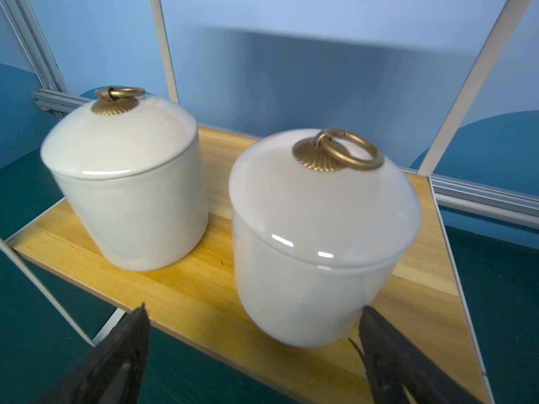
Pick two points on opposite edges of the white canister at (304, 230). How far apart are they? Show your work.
Actual size ≈ 10.0 cm
Opposite edges: (248, 313), (366, 140)
Apparent size = sqrt((366 - 248)^2 + (313 - 140)^2) = 209 px
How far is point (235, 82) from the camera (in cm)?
42.0
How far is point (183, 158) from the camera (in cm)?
12.5
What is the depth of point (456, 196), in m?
0.36
